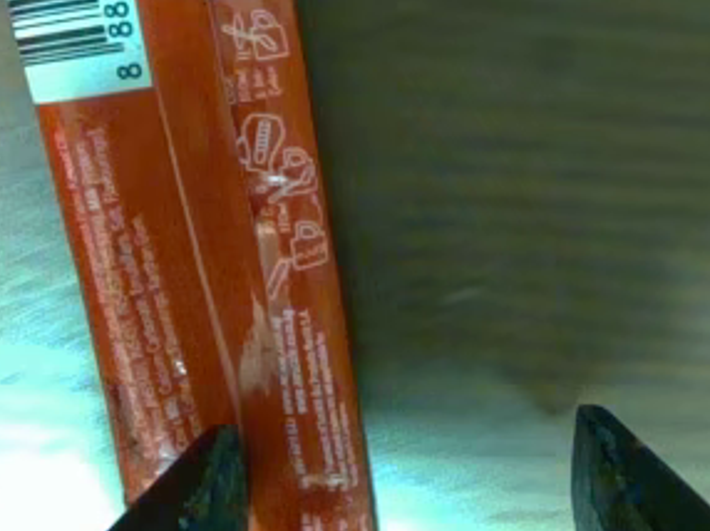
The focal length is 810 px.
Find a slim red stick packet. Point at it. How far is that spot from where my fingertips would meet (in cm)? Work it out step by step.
Where the fingertips would meet: pixel (387, 488), depth ~ 9.5 cm
Slim red stick packet: pixel (217, 336), depth ~ 9.9 cm
Ahead = object depth - fingertip depth = 9.9 - 9.5 = 0.4 cm
Right of the fingertips ~ -2.1 cm
Down from the fingertips ~ -1.7 cm
Distance = sqrt(ahead**2 + right**2 + down**2) = sqrt(0.4**2 + (-2.1)**2 + (-1.7)**2) = 2.7 cm
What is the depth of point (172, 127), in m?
0.093
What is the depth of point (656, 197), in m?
0.102
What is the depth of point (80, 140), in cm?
9.2
